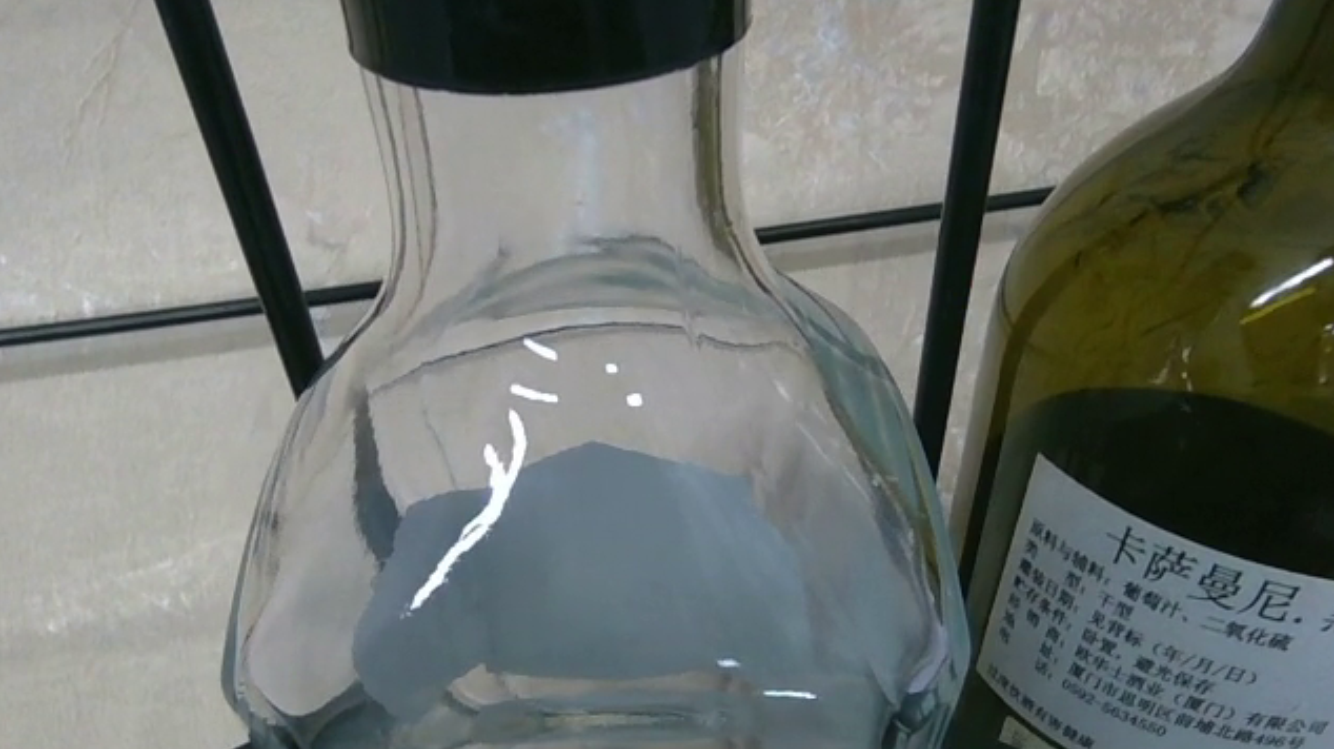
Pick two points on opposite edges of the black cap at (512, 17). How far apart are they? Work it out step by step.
Actual size ≈ 3.5 cm
Edge pixels: (346, 17), (748, 17)
Size in the image = 748 - 346 = 402 px
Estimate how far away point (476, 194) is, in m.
0.085
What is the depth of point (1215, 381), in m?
0.102
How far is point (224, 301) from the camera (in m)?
0.264
